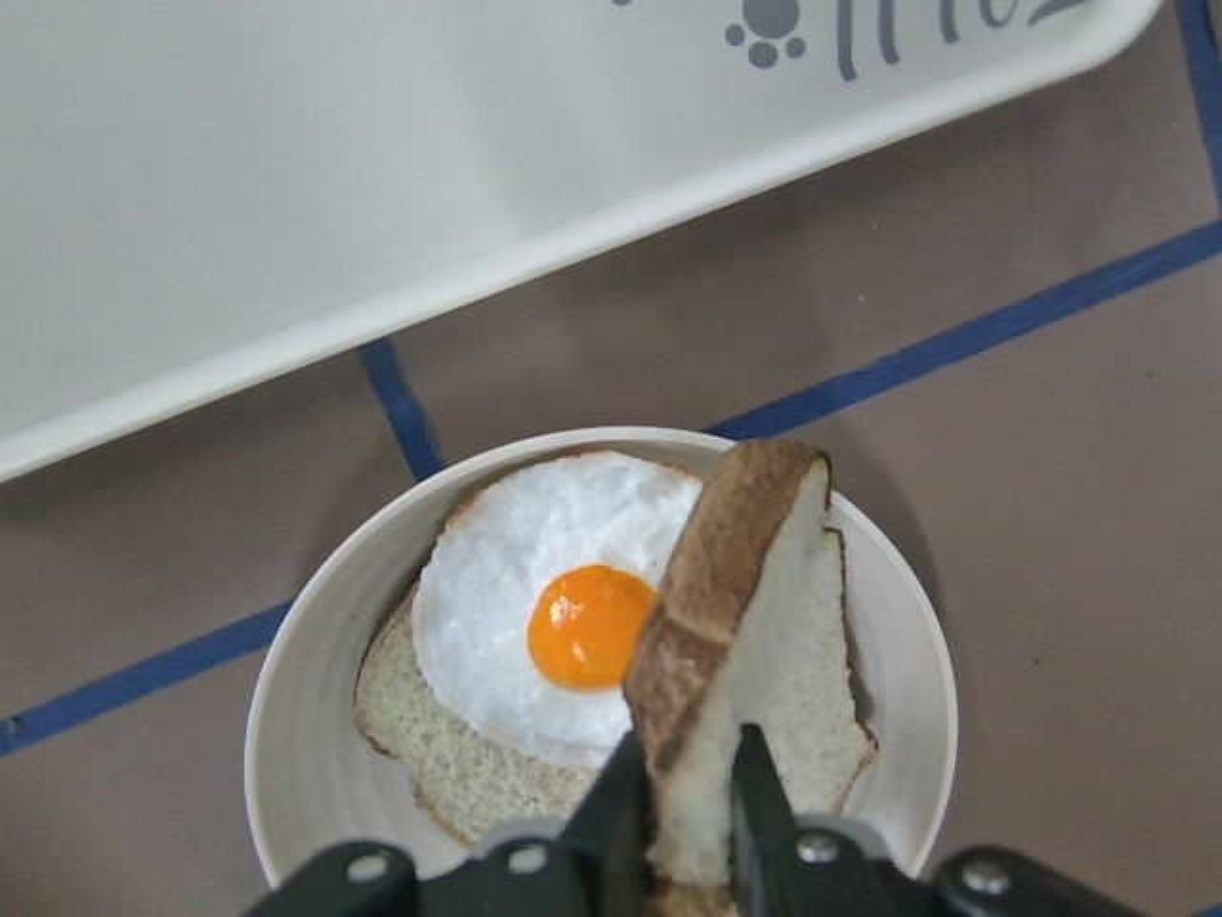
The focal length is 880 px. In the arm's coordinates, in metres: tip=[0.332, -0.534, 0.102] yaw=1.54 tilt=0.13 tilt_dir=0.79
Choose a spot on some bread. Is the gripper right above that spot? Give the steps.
Bread: at (736, 650)
Going straight down, the gripper lands at: (682, 784)
Error right in the picture ≈ 0.007 m
Error up in the picture ≈ 0.030 m
Picture right, in the arm's axes = (cos(yaw), sin(yaw)) = (cos(1.54), sin(1.54)) = (0.031, 1.000)
Picture up, in the arm's axes = (-sin(yaw), cos(yaw)) = (-1.000, 0.031)
Move = error right × picture right + error up × picture up = 0.007 × (0.031, 1.000) + 0.030 × (-1.000, 0.031) = (-0.030, 0.008) m
Goal = tip + move = (0.332, -0.534) + (-0.030, 0.008) = (0.302, -0.526) m
Distance to move = √((-0.030)² + 0.008²) = 0.031 m
Lined up (within 0.02 m)? 0.031 ≥ 0.02, so no
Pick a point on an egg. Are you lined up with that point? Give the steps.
Egg: at (575, 610)
Going straight down, the gripper lands at: (682, 784)
Error right in the picture ≈ -0.016 m
Error up in the picture ≈ 0.009 m
Picture right, in the arm's axes = (cos(yaw), sin(yaw)) = (cos(1.54), sin(1.54)) = (0.031, 1.000)
Picture up, in the arm's axes = (-sin(yaw), cos(yaw)) = (-1.000, 0.031)
Move = error right × picture right + error up × picture up = -0.016 × (0.031, 1.000) + 0.009 × (-1.000, 0.031) = (-0.009, -0.016) m
Goal = tip + move = (0.332, -0.534) + (-0.009, -0.016) = (0.323, -0.550) m
Distance to move = √((-0.009)² + (-0.016)²) = 0.018 m
Lined up (within 0.02 m)? 0.018 < 0.02, so yes
